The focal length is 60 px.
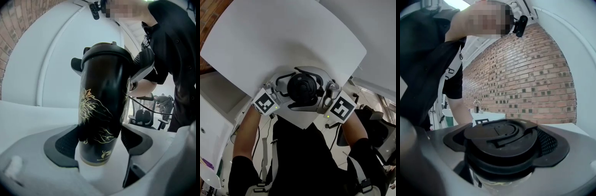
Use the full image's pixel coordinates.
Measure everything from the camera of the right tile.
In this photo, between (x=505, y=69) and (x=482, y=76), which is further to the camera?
(x=482, y=76)

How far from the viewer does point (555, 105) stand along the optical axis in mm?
409

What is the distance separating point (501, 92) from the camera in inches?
33.17

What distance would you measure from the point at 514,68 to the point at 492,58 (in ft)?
2.030

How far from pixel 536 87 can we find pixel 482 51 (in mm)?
1665

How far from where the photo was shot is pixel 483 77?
1.175 metres

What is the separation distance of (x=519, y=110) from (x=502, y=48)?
44.51 inches

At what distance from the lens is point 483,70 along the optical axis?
3.947 feet

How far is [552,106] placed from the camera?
43.4cm

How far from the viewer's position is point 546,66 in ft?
1.525

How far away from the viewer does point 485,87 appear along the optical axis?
1094mm

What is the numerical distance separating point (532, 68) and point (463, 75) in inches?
99.84

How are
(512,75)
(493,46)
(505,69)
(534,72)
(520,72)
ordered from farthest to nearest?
1. (493,46)
2. (505,69)
3. (512,75)
4. (520,72)
5. (534,72)

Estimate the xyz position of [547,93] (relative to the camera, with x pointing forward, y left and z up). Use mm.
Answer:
(470, -504, 44)

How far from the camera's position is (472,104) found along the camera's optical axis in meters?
1.394

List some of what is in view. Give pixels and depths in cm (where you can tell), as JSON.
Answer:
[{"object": "lid", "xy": [501, 140]}, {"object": "brick wall", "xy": [532, 84], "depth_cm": 57.9}]

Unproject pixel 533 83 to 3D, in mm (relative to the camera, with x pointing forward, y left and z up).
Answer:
(568, -395, 157)

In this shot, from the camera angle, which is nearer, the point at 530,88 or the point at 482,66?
the point at 530,88
